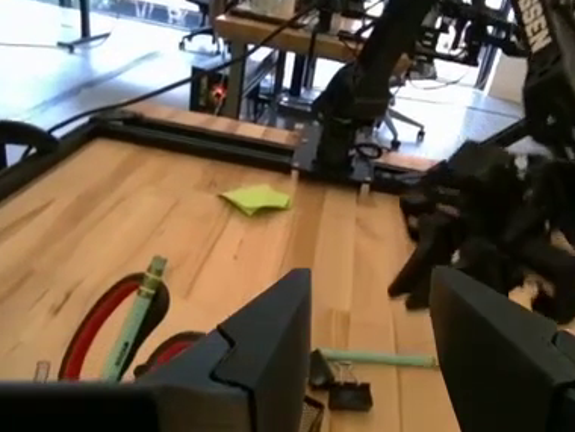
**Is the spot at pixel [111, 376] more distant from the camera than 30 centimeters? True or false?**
False.

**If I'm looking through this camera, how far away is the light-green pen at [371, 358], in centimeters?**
Roughly 43.2 centimeters.

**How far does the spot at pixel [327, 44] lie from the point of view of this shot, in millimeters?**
Roughly 1840 millimeters.

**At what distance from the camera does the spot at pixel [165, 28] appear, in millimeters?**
Roughly 5130 millimeters.

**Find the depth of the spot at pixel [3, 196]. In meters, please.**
Roughly 0.580 meters.

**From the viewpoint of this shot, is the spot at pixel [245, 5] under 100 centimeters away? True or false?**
False.

